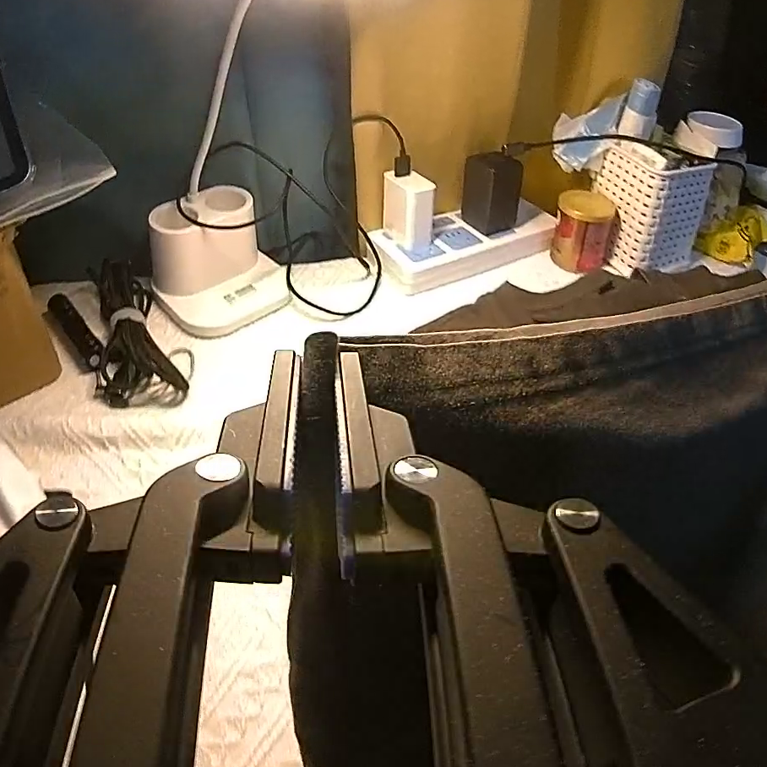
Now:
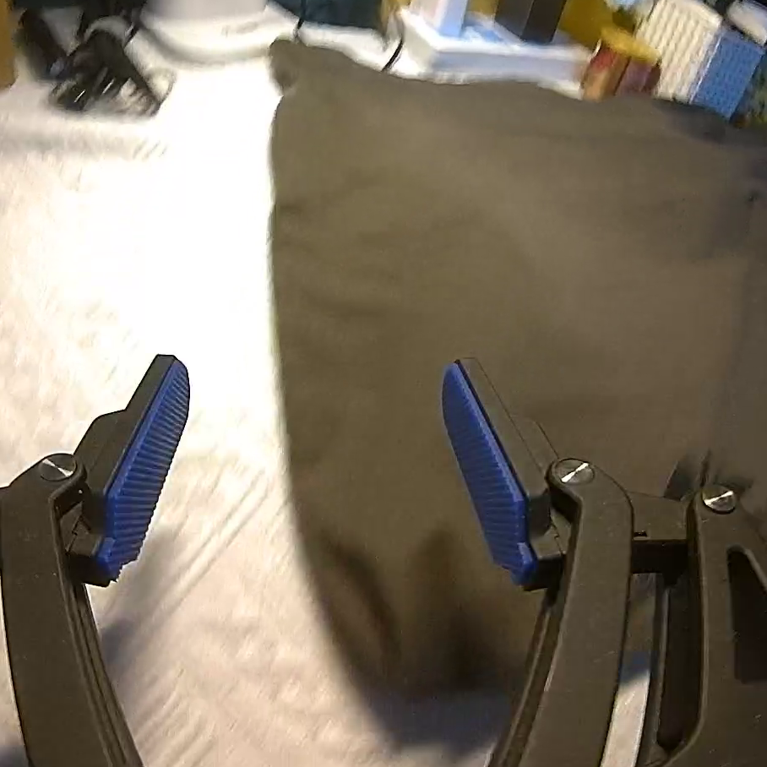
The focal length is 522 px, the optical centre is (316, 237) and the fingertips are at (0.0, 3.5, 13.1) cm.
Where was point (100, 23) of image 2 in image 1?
[120, 313]
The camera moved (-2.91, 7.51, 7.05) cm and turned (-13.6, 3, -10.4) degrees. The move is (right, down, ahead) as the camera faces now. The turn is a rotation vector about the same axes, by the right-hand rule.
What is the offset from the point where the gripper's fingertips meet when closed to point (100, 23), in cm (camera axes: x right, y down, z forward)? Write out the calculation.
Same point in image 1: (120, 313)
Lens distortion: too large to triangulate
Estimated depth ≈ 28.3 cm
Right of the camera ≈ -13.3 cm
Down from the camera ≈ -13.2 cm
From the fingertips = (right, down, depth) - fingertips = (-13.3, -13.2, 28.3) - (0.0, 3.5, 13.1) = (-13.3, -16.7, 15.2) cm
Would closing now pinch that exact spot? no
